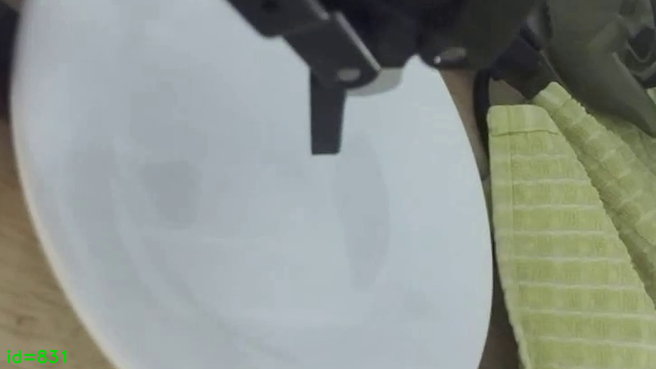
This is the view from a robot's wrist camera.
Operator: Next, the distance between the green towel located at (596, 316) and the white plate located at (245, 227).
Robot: Looks like 14.3 centimeters.
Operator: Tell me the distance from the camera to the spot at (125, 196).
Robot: The spot at (125, 196) sits about 15.1 centimeters away.
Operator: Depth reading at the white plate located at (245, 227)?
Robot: It's about 17.8 centimeters away.
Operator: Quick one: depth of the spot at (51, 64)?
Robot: Estimated at 14.2 centimeters.
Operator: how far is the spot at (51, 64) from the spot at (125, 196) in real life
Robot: Looks like 3.3 centimeters.
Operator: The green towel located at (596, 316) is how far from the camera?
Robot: I'd estimate 24.4 centimeters.
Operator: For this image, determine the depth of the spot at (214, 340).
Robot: I'd estimate 15.5 centimeters.
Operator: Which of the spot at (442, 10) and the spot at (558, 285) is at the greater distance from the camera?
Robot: The spot at (558, 285) sits farther back.
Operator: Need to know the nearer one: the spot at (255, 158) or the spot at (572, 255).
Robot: That would be the spot at (255, 158).
